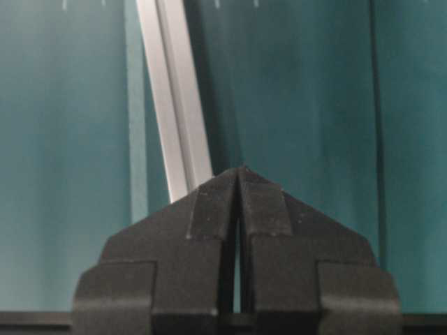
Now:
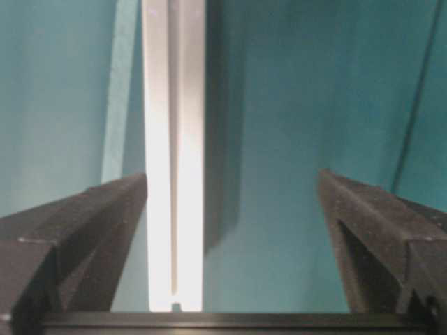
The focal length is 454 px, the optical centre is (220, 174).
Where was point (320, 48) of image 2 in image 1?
[280, 66]
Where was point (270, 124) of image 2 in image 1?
[255, 133]
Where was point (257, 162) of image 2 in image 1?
[252, 166]
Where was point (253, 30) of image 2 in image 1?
[225, 63]
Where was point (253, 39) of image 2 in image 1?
[227, 70]
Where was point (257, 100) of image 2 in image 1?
[240, 116]
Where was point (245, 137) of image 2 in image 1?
[237, 148]
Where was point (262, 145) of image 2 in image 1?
[253, 151]
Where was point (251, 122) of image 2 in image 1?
[240, 134]
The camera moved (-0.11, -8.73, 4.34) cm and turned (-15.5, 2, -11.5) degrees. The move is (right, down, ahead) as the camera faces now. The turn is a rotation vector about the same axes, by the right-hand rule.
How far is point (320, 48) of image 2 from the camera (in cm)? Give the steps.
Match in image 1: (280, 66)
Lens distortion: small
Without the rotation = (280, 66) rotated by (15.5, -2, 11.5) degrees = (305, -60)
Disparity in y = -60 − 48 = -108 px
Pixels from centre = -60 − 174 = -234 px
Depth = (focal length × move down − pixels from centre × move ahead) ÷ disparity = (454 × (-8.73) − (-234) × 4.34) ÷ (-108) = (-3963.42 − (-1015.56)) ÷ (-108) = -2947.86 ÷ (-108) = 27.3 cm
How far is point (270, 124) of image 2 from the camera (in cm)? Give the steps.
Match in image 1: (255, 133)
Lens distortion: small
Without the rotation = (255, 133) rotated by (15.5, -2, 11.5) degrees = (262, 11)
Disparity in y = 11 − 124 = -113 px
Pixels from centre = 11 − 174 = -163 px
Depth = (focal length × move down − pixels from centre × move ahead) ÷ disparity = (454 × (-8.73) − (-163) × 4.34) ÷ (-113) = (-3963.42 − (-707.42)) ÷ (-113) = -3256 ÷ (-113) = 28.8 cm
